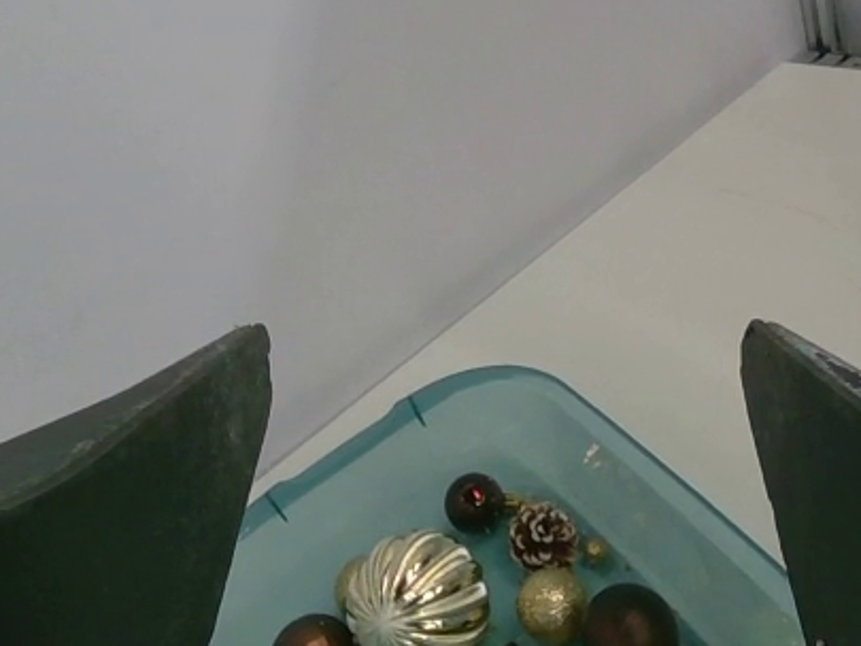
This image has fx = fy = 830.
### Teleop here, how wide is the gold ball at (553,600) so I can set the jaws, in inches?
1.4 inches

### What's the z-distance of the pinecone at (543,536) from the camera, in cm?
46.0 centimetres

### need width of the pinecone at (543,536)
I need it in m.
0.038 metres

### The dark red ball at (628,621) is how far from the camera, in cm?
39.6 centimetres

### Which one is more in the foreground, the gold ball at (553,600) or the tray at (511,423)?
The gold ball

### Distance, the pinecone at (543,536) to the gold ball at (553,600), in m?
0.040 metres

